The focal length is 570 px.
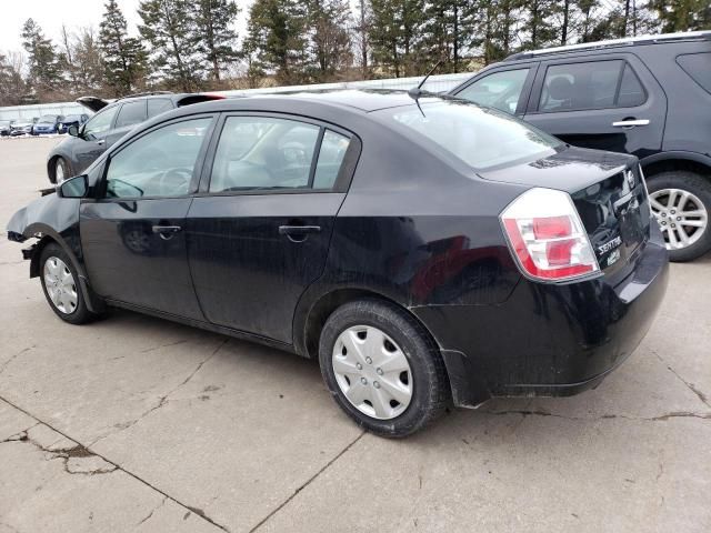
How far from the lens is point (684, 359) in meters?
3.28

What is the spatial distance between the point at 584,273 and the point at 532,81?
3.77 metres

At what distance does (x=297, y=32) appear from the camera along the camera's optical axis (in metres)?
42.9

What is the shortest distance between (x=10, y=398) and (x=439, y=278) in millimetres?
2652

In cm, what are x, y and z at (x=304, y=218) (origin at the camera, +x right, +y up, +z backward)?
(-24, 23, -269)

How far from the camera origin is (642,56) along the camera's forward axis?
4828 millimetres

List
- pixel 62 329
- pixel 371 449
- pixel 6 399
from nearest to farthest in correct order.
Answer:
pixel 371 449 < pixel 6 399 < pixel 62 329

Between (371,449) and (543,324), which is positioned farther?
(371,449)

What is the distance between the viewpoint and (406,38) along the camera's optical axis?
38.5 m

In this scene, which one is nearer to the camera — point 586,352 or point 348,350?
point 586,352

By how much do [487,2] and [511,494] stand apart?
3694 cm

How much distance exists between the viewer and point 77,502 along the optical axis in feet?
7.89

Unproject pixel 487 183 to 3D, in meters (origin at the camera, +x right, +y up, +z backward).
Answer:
(0.54, 0.34, -2.33)

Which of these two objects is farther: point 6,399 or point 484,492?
point 6,399

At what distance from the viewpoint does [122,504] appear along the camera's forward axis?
7.79 feet

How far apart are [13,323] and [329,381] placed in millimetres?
3028

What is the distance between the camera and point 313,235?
8.74 feet

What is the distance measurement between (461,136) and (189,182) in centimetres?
155

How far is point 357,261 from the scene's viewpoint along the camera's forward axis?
99.3 inches

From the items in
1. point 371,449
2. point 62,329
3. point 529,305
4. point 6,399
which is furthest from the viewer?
point 62,329

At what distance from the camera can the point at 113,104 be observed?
1058 cm

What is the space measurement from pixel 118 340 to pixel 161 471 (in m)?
1.71

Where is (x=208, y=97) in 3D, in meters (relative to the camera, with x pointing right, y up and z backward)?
(-1.78, 2.05, -6.89)
